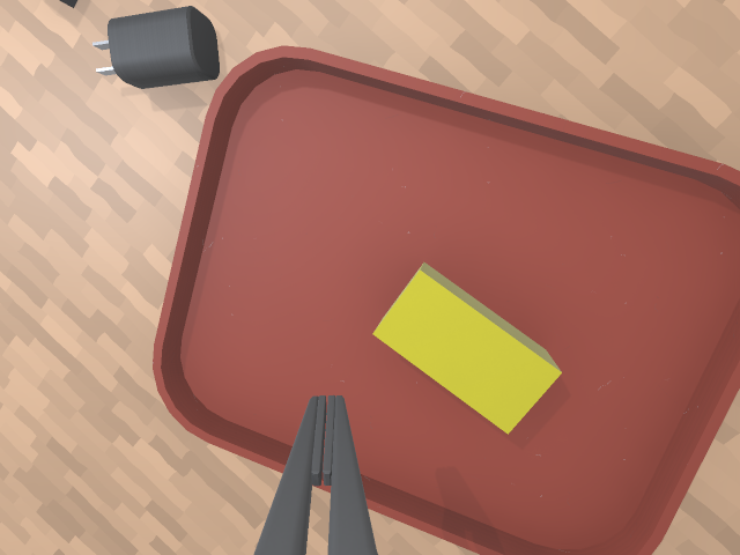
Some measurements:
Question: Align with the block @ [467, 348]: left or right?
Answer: Right

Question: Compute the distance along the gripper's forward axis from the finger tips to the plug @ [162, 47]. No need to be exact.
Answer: About 14 centimetres

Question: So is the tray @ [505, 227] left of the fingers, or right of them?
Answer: Right

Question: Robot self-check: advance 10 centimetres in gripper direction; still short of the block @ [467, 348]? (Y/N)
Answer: N

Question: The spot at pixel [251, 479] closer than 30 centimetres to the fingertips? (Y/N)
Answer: Y

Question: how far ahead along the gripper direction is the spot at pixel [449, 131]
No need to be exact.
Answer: About 12 centimetres

